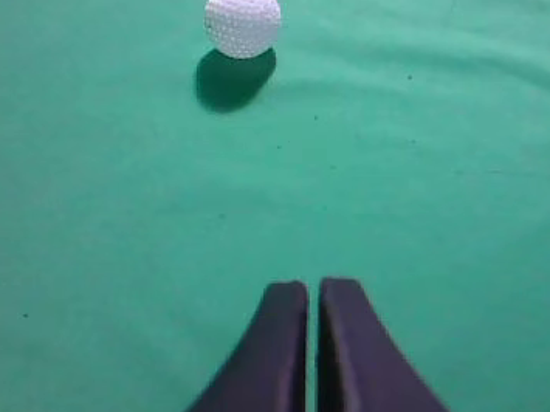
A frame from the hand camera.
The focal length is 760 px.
the depth at the ball at (242, 19)? (Unit: centimetres) 36.9
Need depth of the point at (544, 298) from the camera. (Unit: centimetres) 30.1
Which is further into the scene, the point at (166, 375) or the point at (257, 401)? point at (166, 375)
Need the closer of the point at (62, 103) and the point at (120, 285) to the camera. point at (120, 285)
I'm trying to tell which is farther from the camera, the point at (37, 312) or the point at (195, 409). point at (37, 312)
Length of the straight line joining the ball at (242, 19) and the point at (62, 103)? (Unit: centimetres) 10.4
